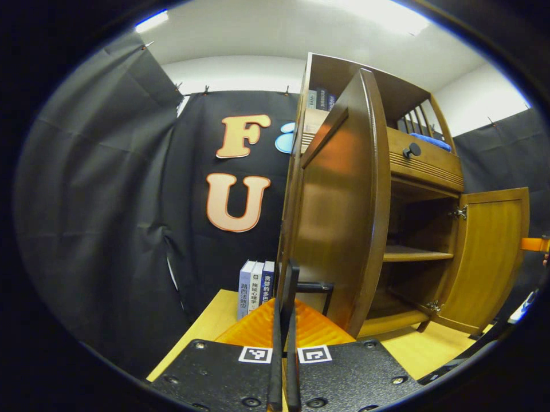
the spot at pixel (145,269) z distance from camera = 24 in.
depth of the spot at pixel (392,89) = 21 in.
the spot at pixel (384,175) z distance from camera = 4 in.
